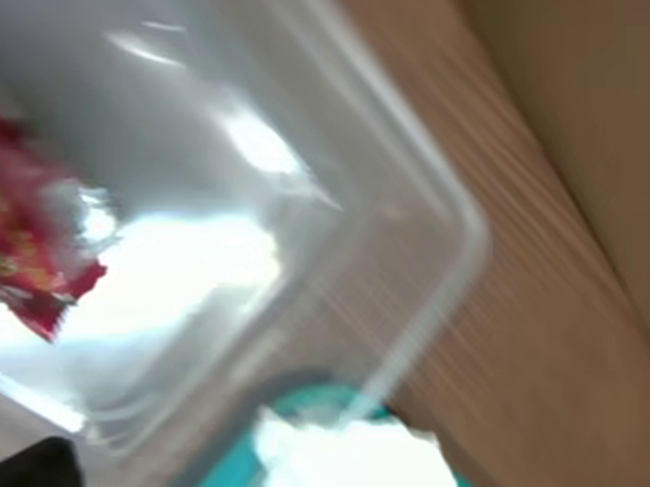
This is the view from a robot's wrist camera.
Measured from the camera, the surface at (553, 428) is 42.6 cm away.
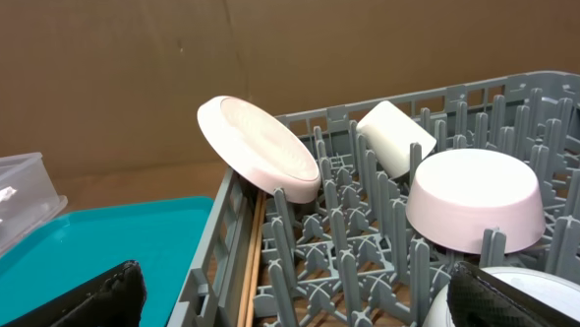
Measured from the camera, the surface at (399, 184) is 41.2 cm away.
